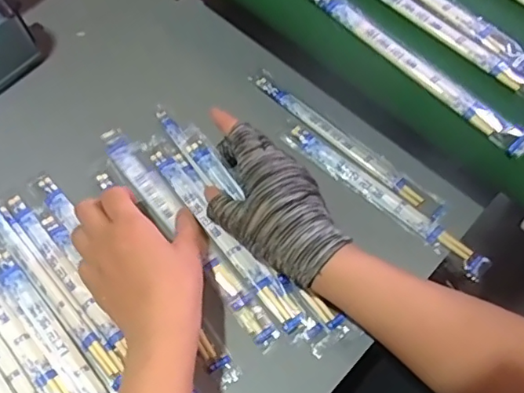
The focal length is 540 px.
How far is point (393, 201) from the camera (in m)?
0.466
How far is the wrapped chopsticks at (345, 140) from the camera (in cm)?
49.1
